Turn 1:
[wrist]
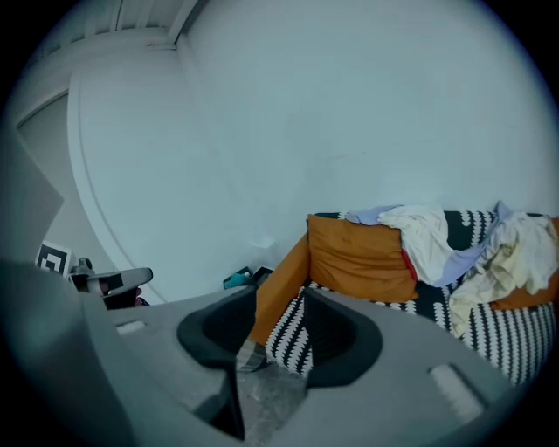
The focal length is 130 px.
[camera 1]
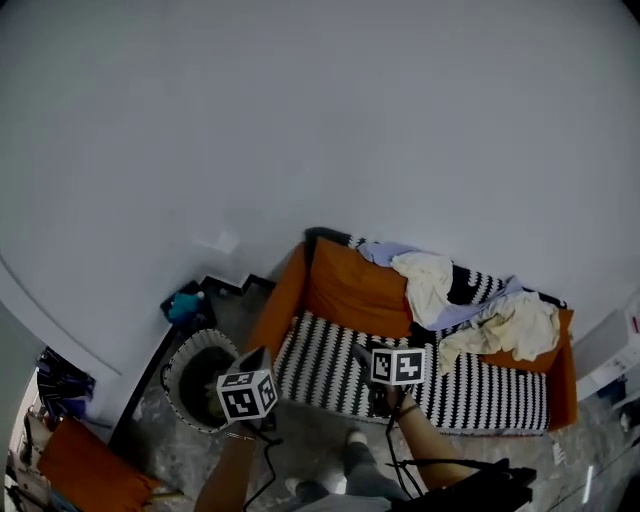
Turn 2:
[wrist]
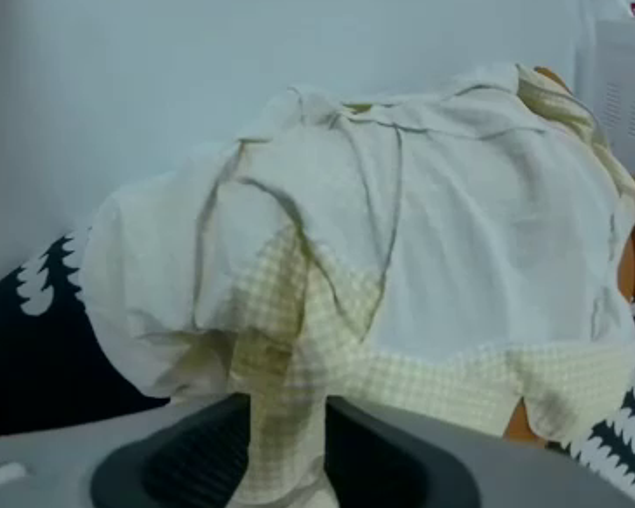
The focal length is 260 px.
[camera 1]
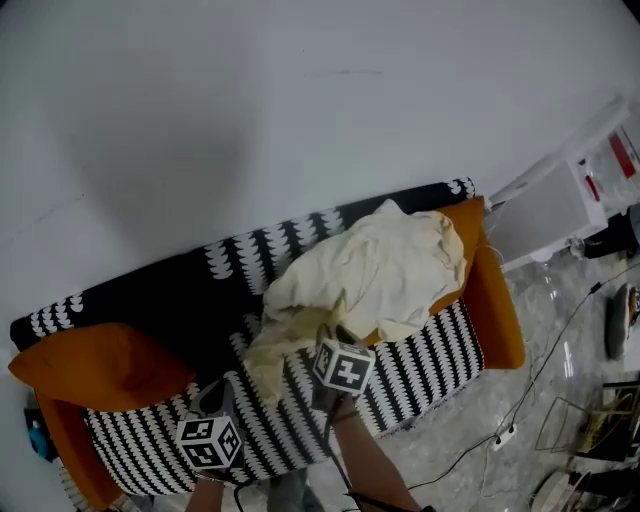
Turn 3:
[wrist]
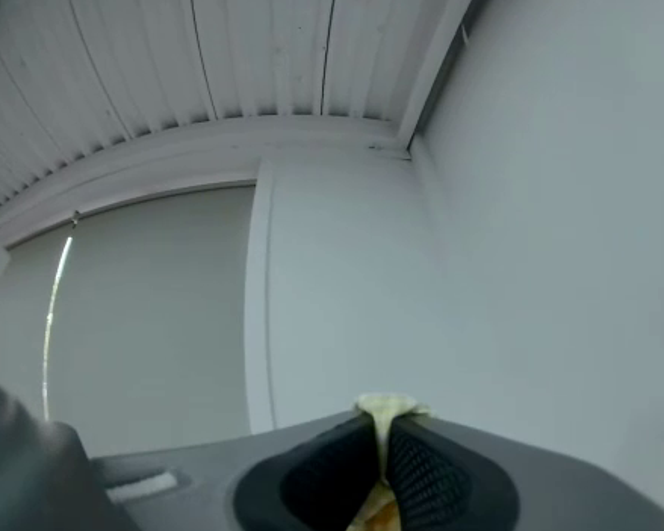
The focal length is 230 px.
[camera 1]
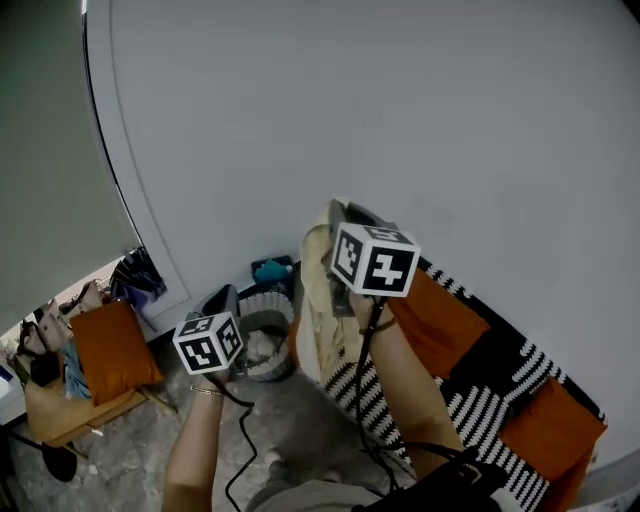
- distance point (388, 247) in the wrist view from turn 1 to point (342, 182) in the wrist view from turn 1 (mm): 361
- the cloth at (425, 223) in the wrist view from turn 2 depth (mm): 131
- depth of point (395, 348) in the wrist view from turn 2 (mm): 121
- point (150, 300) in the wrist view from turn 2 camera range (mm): 122
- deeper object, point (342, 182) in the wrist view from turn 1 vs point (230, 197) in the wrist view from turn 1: point (230, 197) in the wrist view from turn 1
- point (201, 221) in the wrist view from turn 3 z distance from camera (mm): 1397
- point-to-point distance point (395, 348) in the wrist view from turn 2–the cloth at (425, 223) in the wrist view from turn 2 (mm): 64
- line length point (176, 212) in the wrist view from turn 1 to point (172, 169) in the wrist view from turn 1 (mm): 307
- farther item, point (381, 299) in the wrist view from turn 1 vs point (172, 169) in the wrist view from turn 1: point (172, 169) in the wrist view from turn 1
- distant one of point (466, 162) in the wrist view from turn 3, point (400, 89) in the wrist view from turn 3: point (400, 89) in the wrist view from turn 3
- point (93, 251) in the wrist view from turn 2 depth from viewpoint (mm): 131
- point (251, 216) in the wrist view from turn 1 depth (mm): 1167
